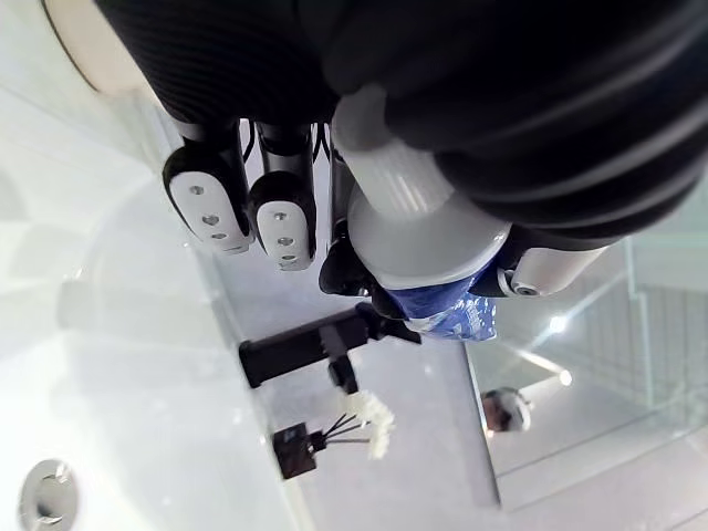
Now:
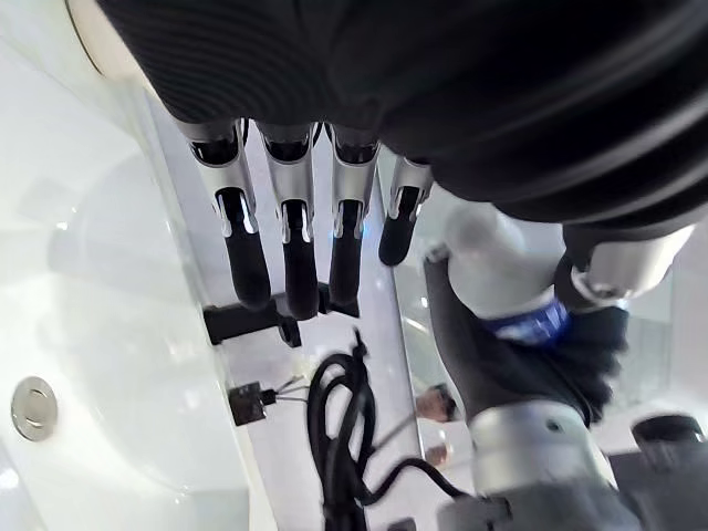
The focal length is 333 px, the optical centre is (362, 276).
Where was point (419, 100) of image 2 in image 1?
on the gripper
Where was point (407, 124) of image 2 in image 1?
on the gripper
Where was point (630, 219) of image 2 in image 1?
on the gripper
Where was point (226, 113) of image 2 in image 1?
on the gripper
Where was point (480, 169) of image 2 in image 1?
on the gripper
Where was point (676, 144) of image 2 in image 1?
on the gripper
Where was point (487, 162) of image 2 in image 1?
on the gripper
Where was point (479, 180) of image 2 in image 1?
on the gripper
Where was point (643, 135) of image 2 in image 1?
on the gripper
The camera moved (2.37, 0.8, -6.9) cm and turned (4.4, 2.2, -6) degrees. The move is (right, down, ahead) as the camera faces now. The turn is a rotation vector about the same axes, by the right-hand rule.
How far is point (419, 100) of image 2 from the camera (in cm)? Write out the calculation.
Same point in image 1: it moves with the camera, so can't triangulate
Depth by eye ≈ 5.5 cm
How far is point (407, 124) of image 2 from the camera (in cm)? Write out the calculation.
Same point in image 1: it moves with the camera, so can't triangulate
Depth by eye ≈ 6.0 cm
